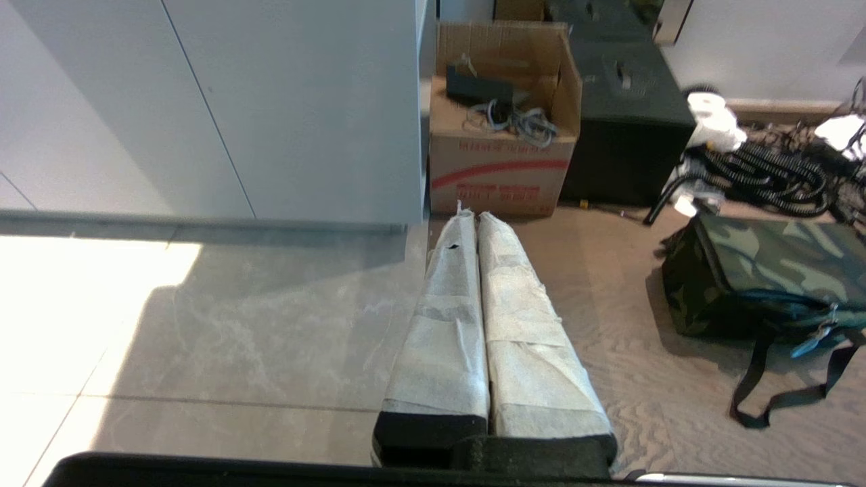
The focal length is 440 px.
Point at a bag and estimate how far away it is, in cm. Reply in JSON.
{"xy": [765, 278], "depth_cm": 75.2}
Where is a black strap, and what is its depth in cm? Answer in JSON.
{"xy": [810, 394], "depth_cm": 79.4}
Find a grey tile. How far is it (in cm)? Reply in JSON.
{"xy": [278, 329], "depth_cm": 87.2}
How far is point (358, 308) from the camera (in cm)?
90.6
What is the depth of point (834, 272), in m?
0.765
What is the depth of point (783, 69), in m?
1.230
